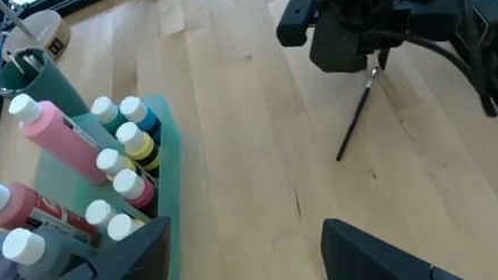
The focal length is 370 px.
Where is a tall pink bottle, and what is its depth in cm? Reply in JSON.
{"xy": [49, 129], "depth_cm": 42.1}
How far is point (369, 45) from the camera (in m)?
0.38
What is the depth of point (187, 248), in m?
0.44
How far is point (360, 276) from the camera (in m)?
0.08
